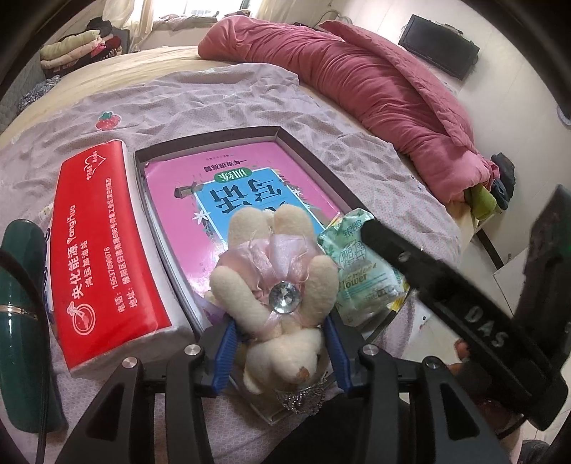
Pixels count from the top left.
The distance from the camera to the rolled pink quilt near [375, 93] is 0.469 m.
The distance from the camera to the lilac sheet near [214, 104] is 0.357 m.
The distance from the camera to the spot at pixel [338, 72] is 0.523 m.
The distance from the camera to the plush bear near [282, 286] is 0.102 m.
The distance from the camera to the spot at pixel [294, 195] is 0.273 m.
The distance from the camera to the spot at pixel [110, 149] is 0.129 m.
